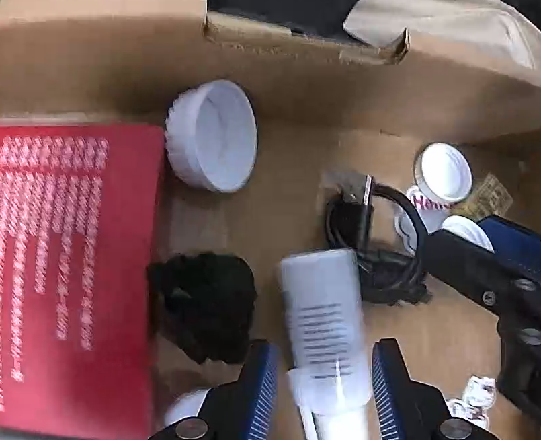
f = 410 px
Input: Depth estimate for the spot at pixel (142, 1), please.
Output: I'd say 11.1 cm.
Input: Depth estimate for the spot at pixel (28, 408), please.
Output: I'd say 10.7 cm.
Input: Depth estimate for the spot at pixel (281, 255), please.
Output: I'd say 17.0 cm.
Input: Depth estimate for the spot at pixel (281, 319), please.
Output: I'd say 16.4 cm.
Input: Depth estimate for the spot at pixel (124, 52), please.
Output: I'd say 12.5 cm.
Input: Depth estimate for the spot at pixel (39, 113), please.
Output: I'd say 15.6 cm.
